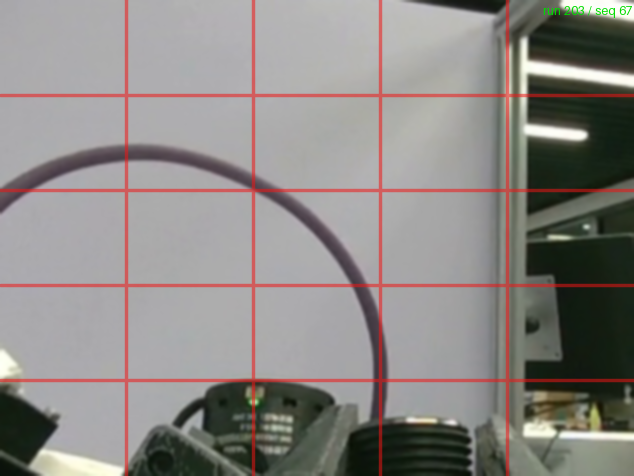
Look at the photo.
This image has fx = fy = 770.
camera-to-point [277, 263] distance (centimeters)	82.7
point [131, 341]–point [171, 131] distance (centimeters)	21.6
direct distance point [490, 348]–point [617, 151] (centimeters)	452.1
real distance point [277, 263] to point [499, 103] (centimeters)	31.7
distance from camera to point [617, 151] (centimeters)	495.8
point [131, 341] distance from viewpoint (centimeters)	79.0
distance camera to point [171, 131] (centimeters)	82.6
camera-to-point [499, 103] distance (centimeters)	89.5
